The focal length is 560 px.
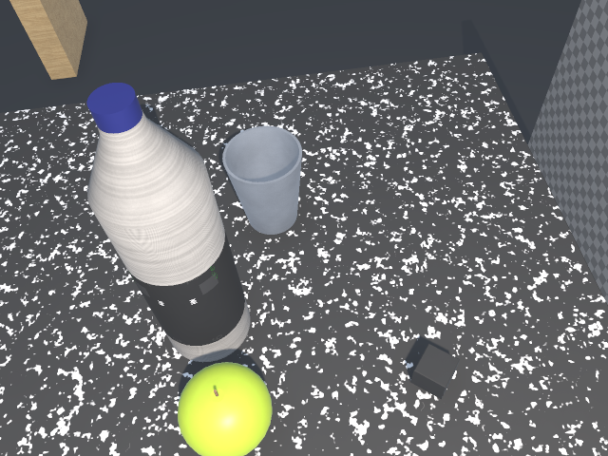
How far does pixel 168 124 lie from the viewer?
785 millimetres

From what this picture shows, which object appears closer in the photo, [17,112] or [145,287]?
[145,287]

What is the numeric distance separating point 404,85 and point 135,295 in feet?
1.549

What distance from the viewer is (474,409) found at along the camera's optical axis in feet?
1.728

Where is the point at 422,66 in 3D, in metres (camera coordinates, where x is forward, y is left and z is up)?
(0.826, -0.176, 0.239)

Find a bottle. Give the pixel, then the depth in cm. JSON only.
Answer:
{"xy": [165, 227], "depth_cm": 38.9}

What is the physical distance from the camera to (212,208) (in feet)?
1.401

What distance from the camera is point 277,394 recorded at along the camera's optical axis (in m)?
0.547

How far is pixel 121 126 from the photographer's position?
347 millimetres

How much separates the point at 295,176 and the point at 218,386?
0.232 meters

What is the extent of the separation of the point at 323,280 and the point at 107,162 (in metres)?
0.312

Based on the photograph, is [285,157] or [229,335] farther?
[285,157]

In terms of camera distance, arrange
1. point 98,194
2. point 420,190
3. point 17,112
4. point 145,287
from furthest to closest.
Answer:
point 17,112 → point 420,190 → point 145,287 → point 98,194

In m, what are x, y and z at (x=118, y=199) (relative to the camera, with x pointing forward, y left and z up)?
(0.376, 0.125, 0.019)

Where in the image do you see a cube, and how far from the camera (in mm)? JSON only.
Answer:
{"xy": [434, 370], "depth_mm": 518}

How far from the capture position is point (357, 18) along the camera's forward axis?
7.167ft

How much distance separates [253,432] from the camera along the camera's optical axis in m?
0.472

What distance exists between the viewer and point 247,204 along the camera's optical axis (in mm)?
614

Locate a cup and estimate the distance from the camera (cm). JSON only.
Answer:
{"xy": [261, 164], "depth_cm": 65.4}

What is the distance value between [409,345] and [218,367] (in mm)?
198
